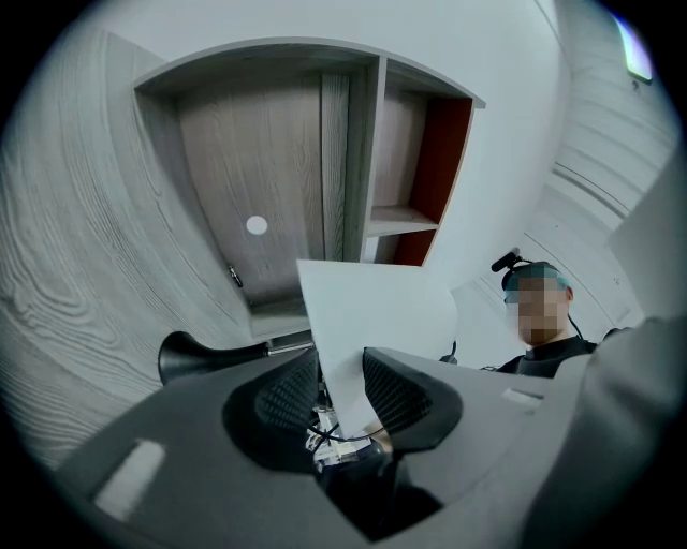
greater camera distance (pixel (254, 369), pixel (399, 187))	Pixel (399, 187).
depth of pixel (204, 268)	277 mm.
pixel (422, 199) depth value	401 mm.
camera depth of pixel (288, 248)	435 mm.
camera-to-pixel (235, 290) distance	424 mm.
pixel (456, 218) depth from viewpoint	598 mm.
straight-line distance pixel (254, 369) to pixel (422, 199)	493 mm.
